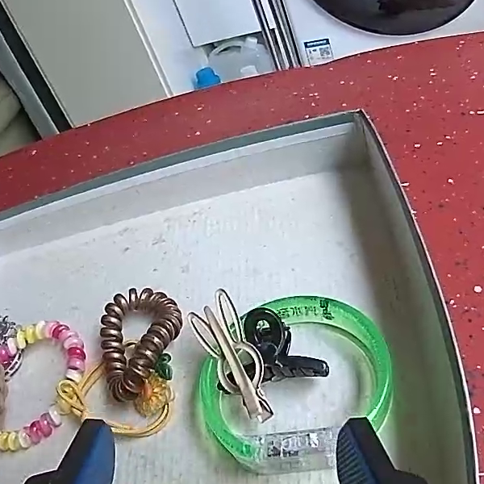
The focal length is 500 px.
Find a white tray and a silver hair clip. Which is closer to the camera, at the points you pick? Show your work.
White tray: at (301, 207), depth: about 26.0 cm
Silver hair clip: at (220, 331), depth: about 19.3 cm
Comparison: 19.3 < 26.0
Closer to the camera: silver hair clip
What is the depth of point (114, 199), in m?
0.294
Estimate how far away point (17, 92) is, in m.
1.021
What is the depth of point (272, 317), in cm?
18.9
